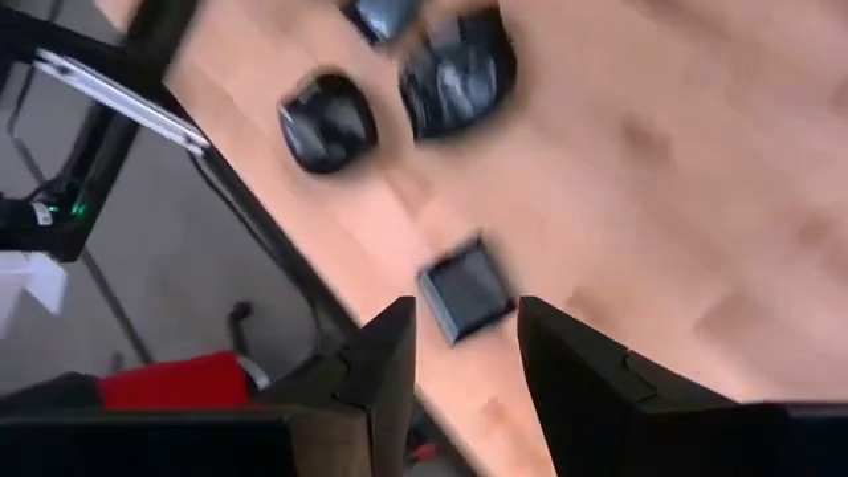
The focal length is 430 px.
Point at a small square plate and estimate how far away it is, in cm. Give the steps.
Location: (465, 292)
Endpoints: (445, 256), (487, 325)
Size in pixels = sqrt((487 - 445)^2 + (325 - 256)^2) = 81 px
Physical size: about 6.0 cm
Depth = focal length * physical size / size in pixels = 430 * 6.0 / 81 = 31.9 cm
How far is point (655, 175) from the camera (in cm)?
27.2
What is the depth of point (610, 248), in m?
0.283
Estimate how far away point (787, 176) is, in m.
0.242
